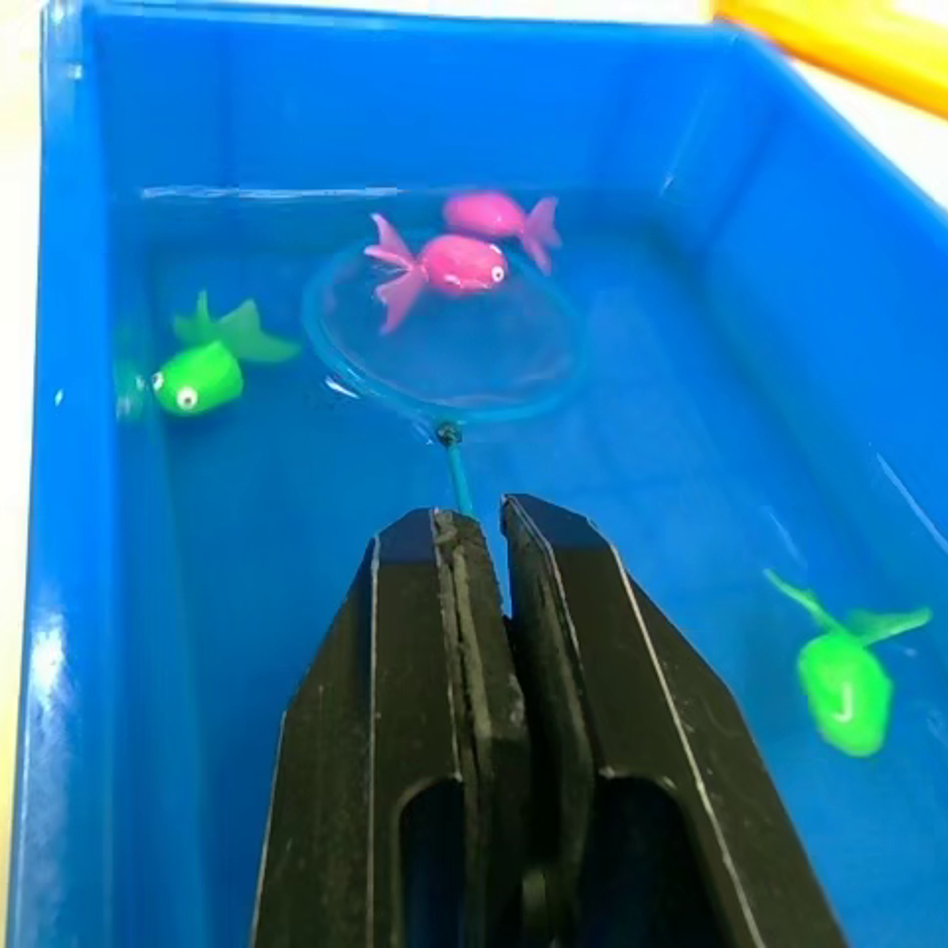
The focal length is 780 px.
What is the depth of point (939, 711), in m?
0.17
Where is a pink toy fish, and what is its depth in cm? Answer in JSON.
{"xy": [492, 216], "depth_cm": 23.5}
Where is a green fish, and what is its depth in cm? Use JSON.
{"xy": [202, 376], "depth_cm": 17.4}
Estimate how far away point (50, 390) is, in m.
0.11
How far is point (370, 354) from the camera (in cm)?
19.6
